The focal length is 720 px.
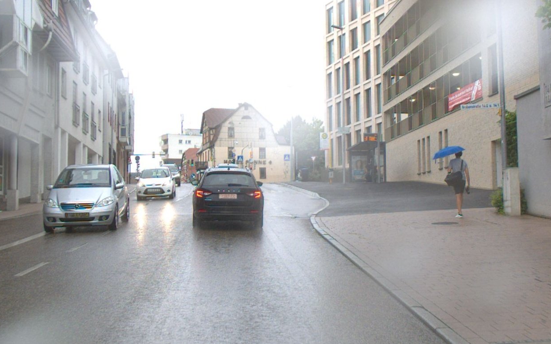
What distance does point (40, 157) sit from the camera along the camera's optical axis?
29.9 meters

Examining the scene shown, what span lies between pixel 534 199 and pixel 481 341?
1381 centimetres

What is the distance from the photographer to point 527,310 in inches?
291

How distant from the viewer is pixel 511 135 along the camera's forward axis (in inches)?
813

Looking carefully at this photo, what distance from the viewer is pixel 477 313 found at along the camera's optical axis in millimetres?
7361

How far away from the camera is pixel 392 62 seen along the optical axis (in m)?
54.3

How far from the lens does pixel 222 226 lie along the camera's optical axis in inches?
716

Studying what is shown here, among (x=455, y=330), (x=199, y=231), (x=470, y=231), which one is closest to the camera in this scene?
(x=455, y=330)

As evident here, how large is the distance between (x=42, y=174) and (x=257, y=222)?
1617 cm

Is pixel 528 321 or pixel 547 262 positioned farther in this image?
pixel 547 262

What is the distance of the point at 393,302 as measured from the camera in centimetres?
840

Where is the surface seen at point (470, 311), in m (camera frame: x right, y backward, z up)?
(2.02, -7.52, -1.38)

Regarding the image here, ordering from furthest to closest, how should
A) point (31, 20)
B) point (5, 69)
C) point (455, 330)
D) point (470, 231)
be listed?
point (31, 20) → point (5, 69) → point (470, 231) → point (455, 330)

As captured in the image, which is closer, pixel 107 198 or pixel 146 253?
pixel 146 253

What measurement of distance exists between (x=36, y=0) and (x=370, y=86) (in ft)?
170

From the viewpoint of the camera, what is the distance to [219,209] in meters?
17.0

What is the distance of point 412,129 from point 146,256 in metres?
39.0

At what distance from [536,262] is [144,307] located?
5.81 meters

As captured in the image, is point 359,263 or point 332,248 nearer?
point 359,263

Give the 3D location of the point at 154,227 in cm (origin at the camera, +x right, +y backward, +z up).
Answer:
(-304, -1808, -133)

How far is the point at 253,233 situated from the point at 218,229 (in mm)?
833

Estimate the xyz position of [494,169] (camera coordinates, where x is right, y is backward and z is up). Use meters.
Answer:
(10.81, -35.84, 0.09)

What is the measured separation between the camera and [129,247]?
13.8 meters
